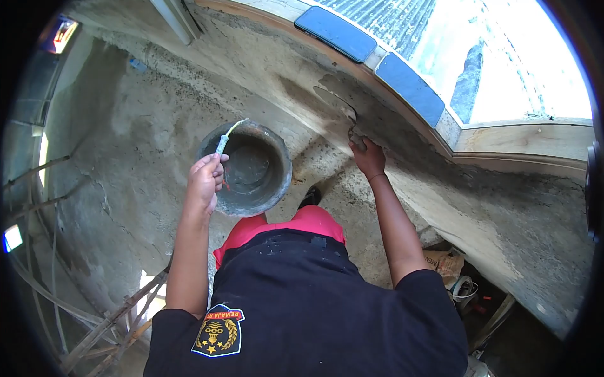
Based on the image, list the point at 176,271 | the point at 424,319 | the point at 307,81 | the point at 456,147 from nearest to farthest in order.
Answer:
1. the point at 424,319
2. the point at 176,271
3. the point at 456,147
4. the point at 307,81

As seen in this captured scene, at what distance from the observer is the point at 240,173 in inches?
28.06

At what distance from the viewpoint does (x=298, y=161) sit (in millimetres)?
1327

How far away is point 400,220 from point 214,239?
52.80 inches

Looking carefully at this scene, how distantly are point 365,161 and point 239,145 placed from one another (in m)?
0.456

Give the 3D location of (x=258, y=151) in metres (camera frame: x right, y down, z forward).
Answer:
(-0.162, -0.139, 0.710)

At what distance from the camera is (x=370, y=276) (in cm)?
149.1

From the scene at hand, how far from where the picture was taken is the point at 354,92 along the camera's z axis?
1.360 feet

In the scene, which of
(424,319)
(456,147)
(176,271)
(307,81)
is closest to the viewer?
(424,319)

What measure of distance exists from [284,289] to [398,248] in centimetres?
27.9

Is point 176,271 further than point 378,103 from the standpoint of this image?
No

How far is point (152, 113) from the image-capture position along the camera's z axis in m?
1.142

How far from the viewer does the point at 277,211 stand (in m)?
1.353

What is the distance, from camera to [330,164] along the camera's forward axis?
1308mm

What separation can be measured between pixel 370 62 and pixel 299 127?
948 mm

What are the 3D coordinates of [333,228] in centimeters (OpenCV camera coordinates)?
(9.9, 12.5, 60.0)

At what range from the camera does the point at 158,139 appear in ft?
3.935

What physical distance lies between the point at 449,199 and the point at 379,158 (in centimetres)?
34.8

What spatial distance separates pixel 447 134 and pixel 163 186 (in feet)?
5.503

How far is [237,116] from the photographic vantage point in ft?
4.047

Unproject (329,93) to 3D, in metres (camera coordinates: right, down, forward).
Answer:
(0.078, -0.278, 0.518)

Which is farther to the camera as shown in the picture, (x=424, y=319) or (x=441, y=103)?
(x=441, y=103)
